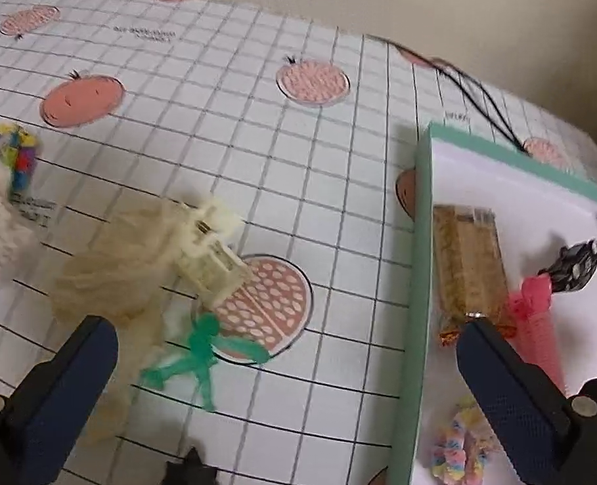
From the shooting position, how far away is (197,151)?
272 mm

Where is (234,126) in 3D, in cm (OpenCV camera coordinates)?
(-4.8, -8.7, 29.3)

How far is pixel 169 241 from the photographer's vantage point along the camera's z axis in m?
0.172

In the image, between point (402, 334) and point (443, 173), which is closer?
point (402, 334)

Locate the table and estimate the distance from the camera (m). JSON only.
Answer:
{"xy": [155, 121], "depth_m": 0.279}

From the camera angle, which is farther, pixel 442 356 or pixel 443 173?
pixel 443 173

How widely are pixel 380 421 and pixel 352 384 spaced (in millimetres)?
27

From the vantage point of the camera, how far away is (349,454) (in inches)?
7.63

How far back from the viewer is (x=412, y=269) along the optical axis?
259mm

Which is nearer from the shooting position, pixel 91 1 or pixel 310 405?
pixel 310 405

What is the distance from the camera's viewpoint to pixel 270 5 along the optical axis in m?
0.449

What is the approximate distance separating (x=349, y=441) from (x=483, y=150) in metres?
0.247

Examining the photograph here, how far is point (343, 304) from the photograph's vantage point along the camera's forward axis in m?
0.238

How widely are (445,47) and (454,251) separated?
343 millimetres

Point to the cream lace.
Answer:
(116, 279)

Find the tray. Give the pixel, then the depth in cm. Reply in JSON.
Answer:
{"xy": [414, 345], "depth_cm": 21.7}

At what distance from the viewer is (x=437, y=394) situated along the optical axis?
0.219 meters

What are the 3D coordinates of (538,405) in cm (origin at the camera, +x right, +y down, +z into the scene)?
(5.2, 3.6, 7.1)

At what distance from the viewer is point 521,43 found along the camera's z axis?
1.372 feet

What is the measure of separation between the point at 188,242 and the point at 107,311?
0.054 metres
